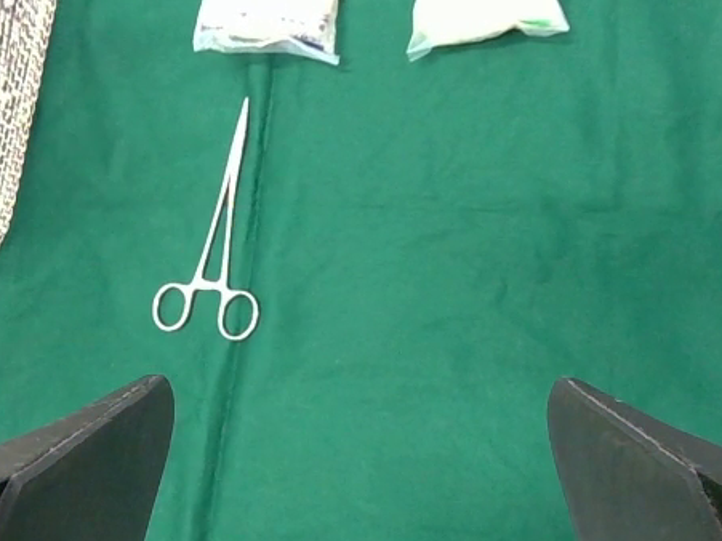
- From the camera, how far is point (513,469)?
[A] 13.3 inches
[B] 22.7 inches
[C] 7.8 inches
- A
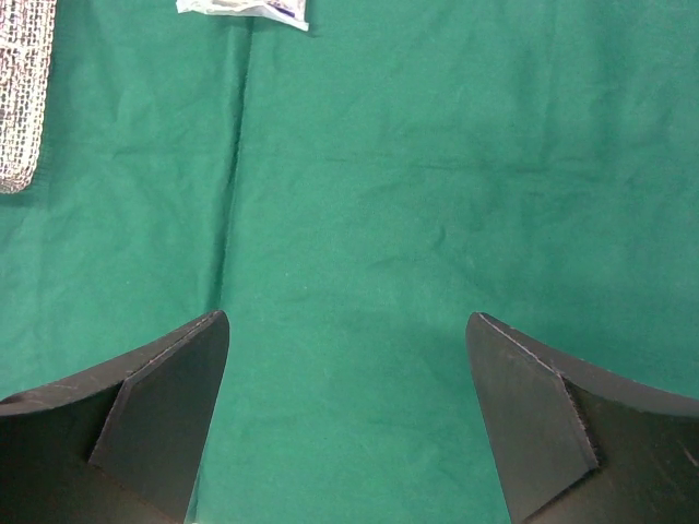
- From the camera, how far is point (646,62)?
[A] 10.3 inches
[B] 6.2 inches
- A
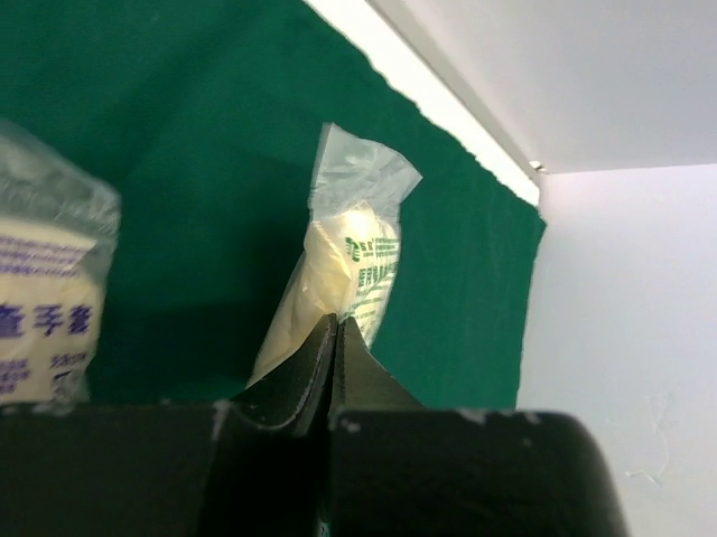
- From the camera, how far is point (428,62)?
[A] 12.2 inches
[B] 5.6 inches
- A
